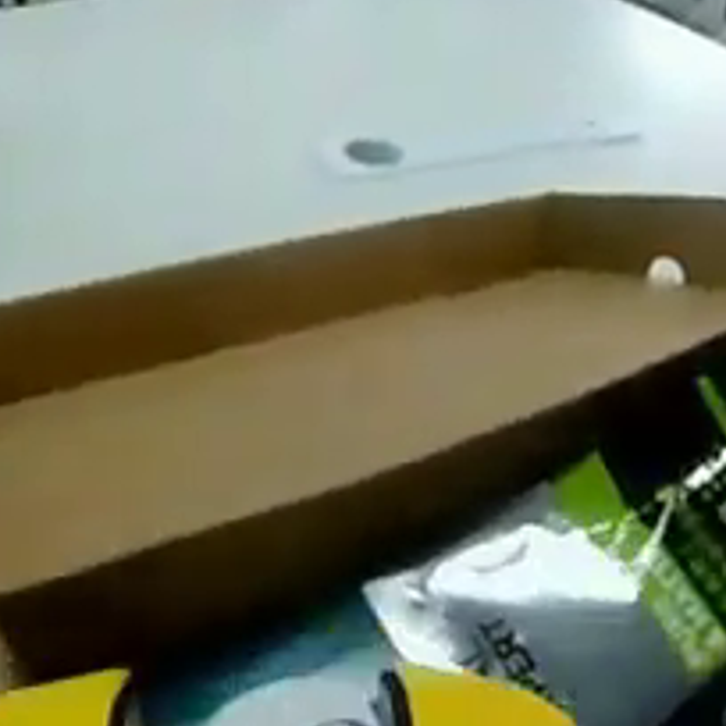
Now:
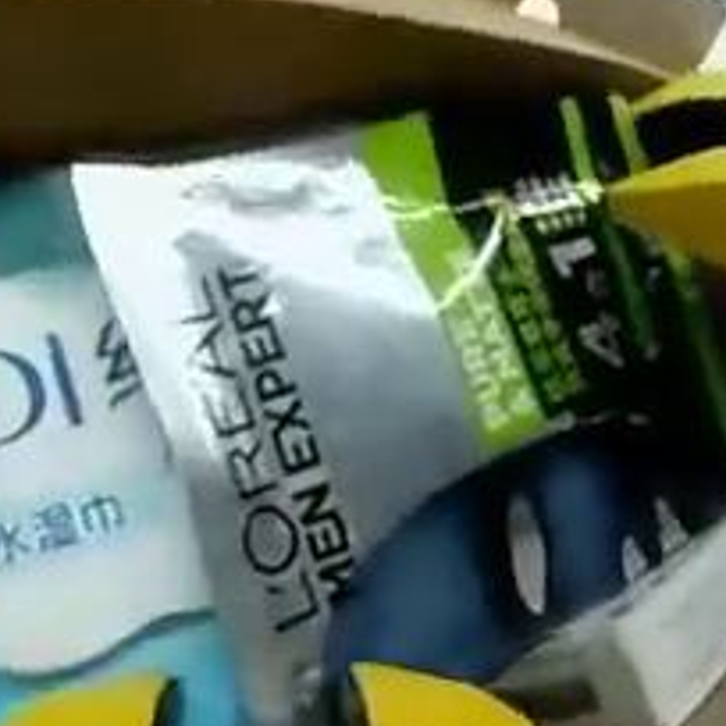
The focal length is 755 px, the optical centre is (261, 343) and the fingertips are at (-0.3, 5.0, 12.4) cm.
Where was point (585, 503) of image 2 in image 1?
out of view
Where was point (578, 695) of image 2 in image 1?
out of view
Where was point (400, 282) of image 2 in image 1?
[606, 585]
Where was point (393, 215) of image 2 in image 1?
[592, 537]
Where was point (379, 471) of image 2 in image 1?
[616, 725]
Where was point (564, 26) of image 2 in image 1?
[689, 287]
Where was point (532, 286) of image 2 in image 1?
[707, 545]
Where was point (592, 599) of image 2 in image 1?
out of view
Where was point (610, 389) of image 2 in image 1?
out of view
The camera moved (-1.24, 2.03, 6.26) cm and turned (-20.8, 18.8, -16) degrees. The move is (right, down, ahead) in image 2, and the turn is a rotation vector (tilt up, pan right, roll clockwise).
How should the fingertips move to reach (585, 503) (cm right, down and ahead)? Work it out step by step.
Same point in image 1: out of view, so can't triangulate
Depth by eye ≈ 15.3 cm
Right of the camera ≈ 7.1 cm
Down from the camera ≈ 3.5 cm
From the fingertips = (right, down, depth) − fingertips = (7.1, 3.5, 15.3) − (-0.3, 5.0, 12.4) = (7.4, -1.5, 2.9) cm
Would closing now pinch that exact spot? no
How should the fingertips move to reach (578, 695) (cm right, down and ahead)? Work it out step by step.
Same point in image 1: out of view, so can't triangulate
Depth by eye ≈ 13.2 cm
Right of the camera ≈ 6.4 cm
Down from the camera ≈ 7.2 cm
From the fingertips = (right, down, depth) − fingertips = (6.4, 7.2, 13.2) − (-0.3, 5.0, 12.4) = (6.7, 2.2, 0.8) cm
Would closing now pinch that exact spot? no
